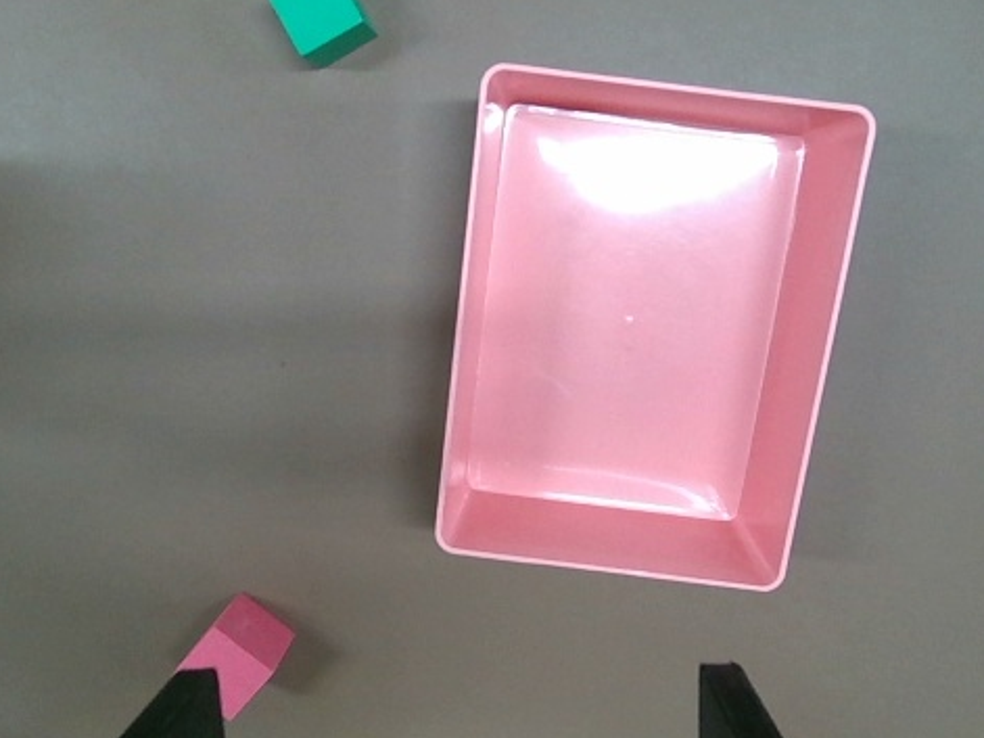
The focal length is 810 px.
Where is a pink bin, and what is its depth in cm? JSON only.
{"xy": [661, 231], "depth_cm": 60.0}
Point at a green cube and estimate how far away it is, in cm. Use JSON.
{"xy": [316, 7], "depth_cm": 53.3}
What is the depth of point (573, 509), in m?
0.639
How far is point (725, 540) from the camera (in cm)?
61.9
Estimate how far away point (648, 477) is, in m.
0.645
